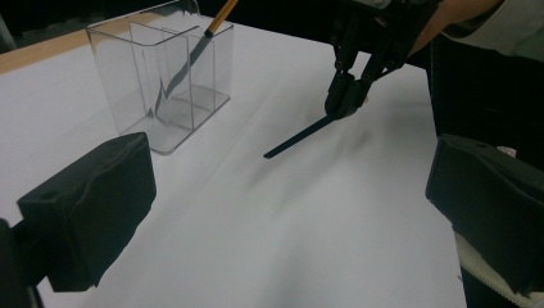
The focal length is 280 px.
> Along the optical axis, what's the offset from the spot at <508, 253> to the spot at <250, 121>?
9.9 inches
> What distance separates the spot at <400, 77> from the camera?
17.8 inches
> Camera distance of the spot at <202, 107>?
11.2 inches
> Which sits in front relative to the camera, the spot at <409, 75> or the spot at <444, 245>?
the spot at <444, 245>
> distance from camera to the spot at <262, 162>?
10.4 inches
